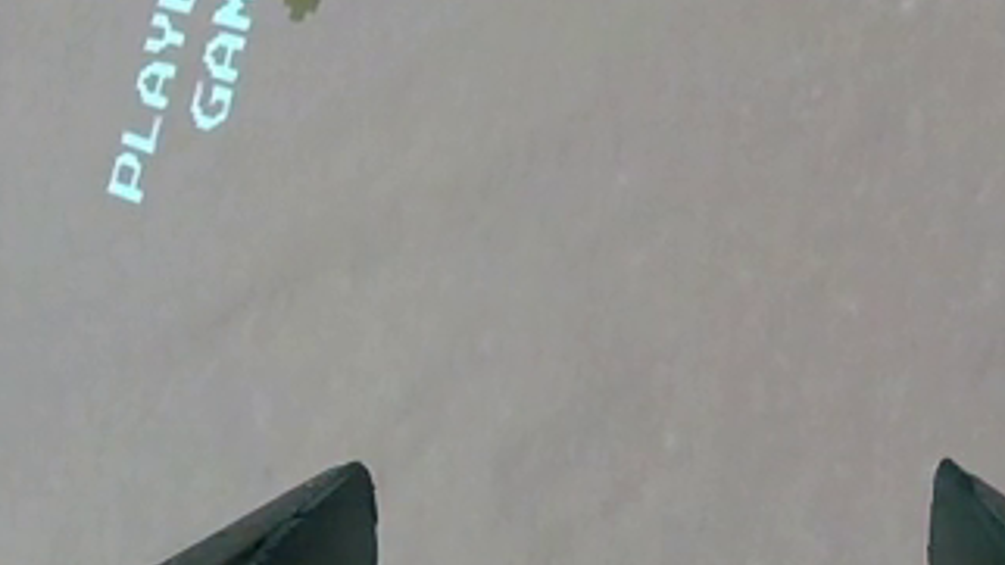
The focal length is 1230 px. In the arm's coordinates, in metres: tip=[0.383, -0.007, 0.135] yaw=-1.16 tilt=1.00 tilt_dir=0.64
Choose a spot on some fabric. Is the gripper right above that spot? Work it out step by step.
Fabric: pixel (731, 73)
Going straight down, the gripper lands at: (861, 476)
Error right in the image ≈ -0.028 m
Error up in the image ≈ 0.089 m
Image right, in the arm's axes = (cos(yaw), sin(yaw)) = (cos(-1.16), sin(-1.16)) = (0.399, -0.917)
Image up, in the arm's axes = (-sin(yaw), cos(yaw)) = (0.917, 0.399)
Move = error right × image right + error up × image up = -0.028 × (0.399, -0.917) + 0.089 × (0.917, 0.399) = (0.070, 0.061) m
Target = tip + move = (0.383, -0.007) + (0.070, 0.061) = (0.453, 0.054) m
Length of the move = √(0.070² + 0.061²) = 0.093 m
Lined up (within 0.02 m)? 0.093 ≥ 0.02, so no
